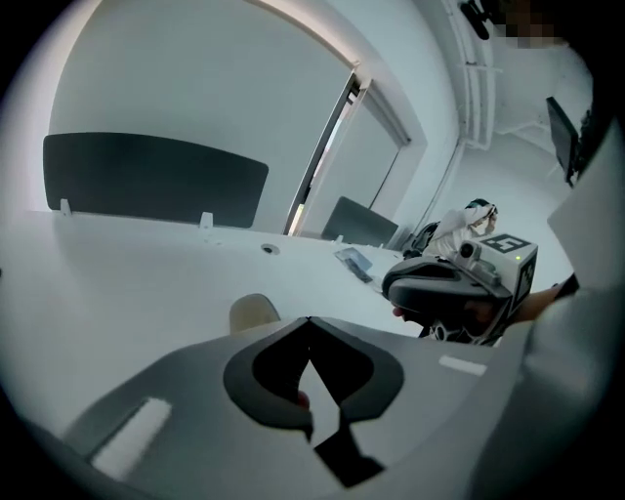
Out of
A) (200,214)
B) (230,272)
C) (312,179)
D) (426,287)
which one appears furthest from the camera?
(312,179)

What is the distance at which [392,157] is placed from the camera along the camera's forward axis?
107.8 centimetres

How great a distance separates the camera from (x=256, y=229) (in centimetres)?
77.0

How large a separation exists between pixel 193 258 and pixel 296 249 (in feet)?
1.15

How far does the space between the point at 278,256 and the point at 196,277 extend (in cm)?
25.6

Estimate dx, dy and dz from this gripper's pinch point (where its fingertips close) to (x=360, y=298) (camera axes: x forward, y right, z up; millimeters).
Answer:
(359, 167, -114)

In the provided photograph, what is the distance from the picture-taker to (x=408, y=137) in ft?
3.11

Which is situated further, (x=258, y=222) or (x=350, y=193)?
(x=350, y=193)

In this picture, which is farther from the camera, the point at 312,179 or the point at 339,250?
the point at 312,179

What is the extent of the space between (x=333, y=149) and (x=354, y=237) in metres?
0.56

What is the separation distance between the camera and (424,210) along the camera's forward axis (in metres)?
1.72

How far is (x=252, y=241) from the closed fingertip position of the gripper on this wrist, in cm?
43.5

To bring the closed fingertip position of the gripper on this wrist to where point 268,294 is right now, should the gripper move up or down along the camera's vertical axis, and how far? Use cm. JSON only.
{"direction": "down", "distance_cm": 5.3}

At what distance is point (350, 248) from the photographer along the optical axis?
30.62 inches

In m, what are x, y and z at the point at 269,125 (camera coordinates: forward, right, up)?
(0.497, -0.165, 0.512)

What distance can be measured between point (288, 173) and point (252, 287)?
58.2 centimetres

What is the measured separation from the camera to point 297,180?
0.72 meters

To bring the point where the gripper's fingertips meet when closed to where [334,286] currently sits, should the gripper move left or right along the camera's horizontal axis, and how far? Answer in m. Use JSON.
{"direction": "right", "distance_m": 0.075}

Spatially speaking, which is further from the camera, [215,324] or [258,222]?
[258,222]

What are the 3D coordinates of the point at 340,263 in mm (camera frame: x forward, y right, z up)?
(632, 136, -63)

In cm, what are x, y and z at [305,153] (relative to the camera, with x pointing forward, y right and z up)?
(65.6, -1.9, 47.0)

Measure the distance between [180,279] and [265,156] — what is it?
575 mm

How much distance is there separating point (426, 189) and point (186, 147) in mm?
2038

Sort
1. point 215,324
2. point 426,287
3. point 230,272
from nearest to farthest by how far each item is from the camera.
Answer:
point 426,287 → point 215,324 → point 230,272

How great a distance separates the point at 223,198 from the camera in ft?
1.36

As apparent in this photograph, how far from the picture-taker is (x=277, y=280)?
383 millimetres

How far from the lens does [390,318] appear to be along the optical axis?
42.9 centimetres
